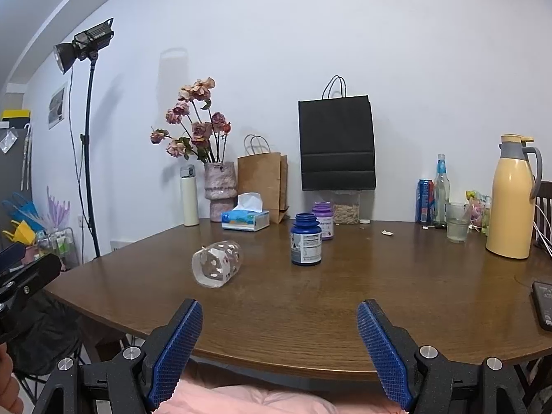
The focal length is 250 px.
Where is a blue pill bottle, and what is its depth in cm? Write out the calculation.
Location: (305, 231)
Opposite edges: (306, 213), (306, 265)
Span in the image = 265 - 213 = 52 px
True span: about 10.4 cm
Distance from the camera = focal length * true span / span in the image = 250 * 10.4 / 52 = 50.0 cm
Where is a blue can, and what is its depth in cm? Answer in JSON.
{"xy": [426, 186], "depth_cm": 80.6}
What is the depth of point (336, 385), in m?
0.273
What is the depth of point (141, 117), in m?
1.108
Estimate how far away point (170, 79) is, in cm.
101.7
